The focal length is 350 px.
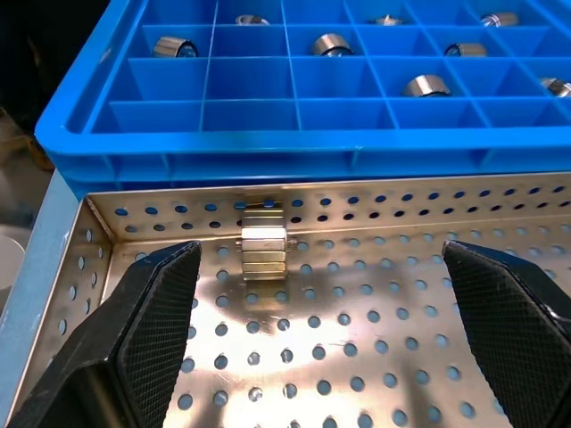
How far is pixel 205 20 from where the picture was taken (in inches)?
12.17

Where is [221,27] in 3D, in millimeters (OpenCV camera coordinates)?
(-46, -147, 271)

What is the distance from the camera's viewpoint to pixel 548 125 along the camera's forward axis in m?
0.23

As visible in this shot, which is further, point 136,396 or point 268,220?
point 268,220

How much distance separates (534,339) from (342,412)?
10.5cm

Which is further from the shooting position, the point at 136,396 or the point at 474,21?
the point at 474,21

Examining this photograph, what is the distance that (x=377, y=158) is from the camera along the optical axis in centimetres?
17.1

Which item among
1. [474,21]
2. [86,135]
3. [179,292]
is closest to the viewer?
[179,292]

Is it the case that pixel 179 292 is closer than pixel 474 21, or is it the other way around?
pixel 179 292

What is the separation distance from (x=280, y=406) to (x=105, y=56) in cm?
22.1

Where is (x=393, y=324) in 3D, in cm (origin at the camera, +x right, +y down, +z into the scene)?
(5.5, 5.3, 17.2)

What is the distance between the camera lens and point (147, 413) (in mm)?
64

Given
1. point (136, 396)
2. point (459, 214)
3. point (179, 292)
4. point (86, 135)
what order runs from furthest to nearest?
point (459, 214) > point (86, 135) > point (179, 292) > point (136, 396)

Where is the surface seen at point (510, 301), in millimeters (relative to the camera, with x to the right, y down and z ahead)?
(47, 18, 72)

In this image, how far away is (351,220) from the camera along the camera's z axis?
197mm

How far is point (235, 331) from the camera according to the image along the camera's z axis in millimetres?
166

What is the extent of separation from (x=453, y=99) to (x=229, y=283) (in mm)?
178

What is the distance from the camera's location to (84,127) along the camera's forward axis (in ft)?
0.61

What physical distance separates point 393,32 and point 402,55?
22mm

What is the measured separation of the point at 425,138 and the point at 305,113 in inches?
3.09

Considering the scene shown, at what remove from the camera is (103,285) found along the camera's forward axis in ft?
0.57

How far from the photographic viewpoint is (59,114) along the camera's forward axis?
17.4 centimetres

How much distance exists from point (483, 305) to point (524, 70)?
0.820 feet
